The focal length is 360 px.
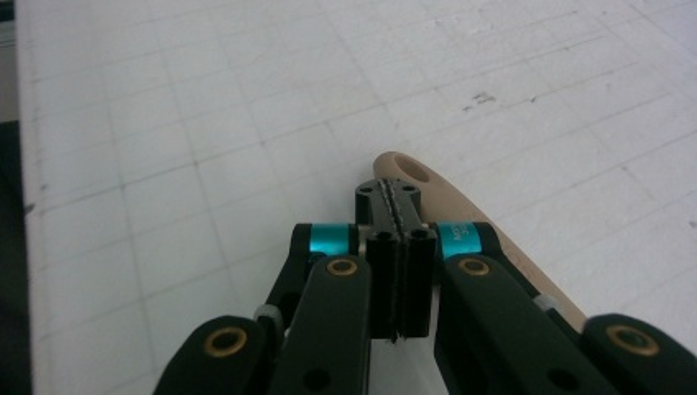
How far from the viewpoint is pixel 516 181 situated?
125mm

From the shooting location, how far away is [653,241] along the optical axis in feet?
0.383

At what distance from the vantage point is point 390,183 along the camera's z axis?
0.098 meters

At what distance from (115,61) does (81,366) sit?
4.39 inches

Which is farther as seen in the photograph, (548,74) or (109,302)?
(548,74)

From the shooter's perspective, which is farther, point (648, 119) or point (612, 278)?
point (648, 119)

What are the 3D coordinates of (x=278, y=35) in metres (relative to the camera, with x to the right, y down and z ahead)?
(-0.030, -0.069, 0.153)

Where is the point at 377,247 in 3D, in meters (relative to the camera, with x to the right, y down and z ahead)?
(0.006, 0.011, 0.075)

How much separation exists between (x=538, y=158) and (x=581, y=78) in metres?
0.053

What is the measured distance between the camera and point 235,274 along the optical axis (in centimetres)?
10.4

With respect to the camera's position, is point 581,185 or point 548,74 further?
point 548,74

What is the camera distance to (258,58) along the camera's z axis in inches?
5.74

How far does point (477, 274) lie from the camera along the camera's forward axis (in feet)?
0.215

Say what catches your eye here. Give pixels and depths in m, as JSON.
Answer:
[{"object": "beige wooden spoon", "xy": [428, 198], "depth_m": 0.099}]

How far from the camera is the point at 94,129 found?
0.125 meters

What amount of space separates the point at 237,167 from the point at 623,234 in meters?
0.131

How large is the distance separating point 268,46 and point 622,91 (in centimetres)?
15.1

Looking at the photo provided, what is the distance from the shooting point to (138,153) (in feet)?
0.396
